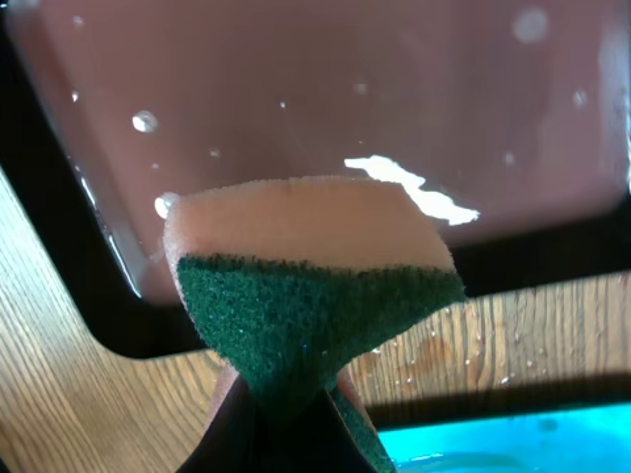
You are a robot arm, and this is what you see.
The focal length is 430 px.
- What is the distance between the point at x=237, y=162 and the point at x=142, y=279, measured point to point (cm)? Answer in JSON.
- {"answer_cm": 8.7}
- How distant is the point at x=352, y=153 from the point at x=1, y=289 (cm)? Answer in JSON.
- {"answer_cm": 22.0}
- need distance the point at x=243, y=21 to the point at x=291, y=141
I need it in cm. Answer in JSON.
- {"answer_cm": 5.4}
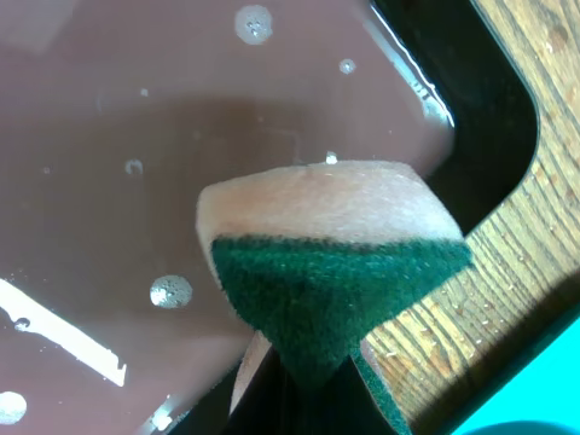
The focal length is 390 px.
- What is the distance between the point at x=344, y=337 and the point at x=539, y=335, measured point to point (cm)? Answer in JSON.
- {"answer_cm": 18.6}
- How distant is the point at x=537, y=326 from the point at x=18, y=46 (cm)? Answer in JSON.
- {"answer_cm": 26.0}
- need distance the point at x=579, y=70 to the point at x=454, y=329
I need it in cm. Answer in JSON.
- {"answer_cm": 13.4}
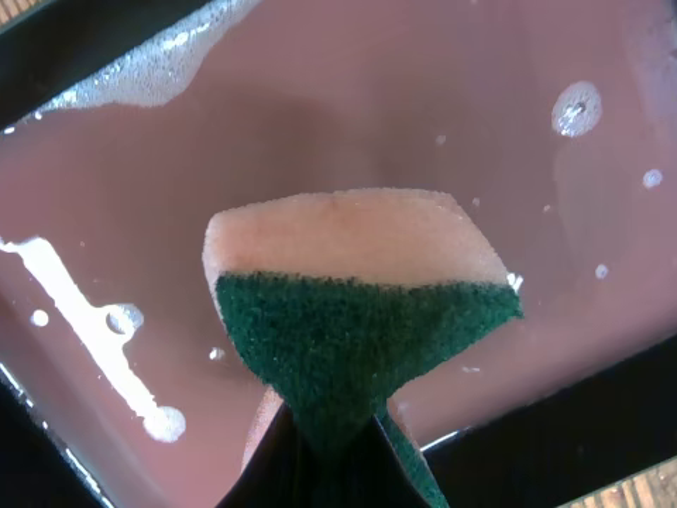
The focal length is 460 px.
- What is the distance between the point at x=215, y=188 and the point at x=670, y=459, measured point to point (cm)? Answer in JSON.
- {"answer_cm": 16.0}
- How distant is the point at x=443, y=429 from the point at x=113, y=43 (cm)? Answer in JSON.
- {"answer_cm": 17.0}
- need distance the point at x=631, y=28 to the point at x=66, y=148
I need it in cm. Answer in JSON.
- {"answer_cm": 17.8}
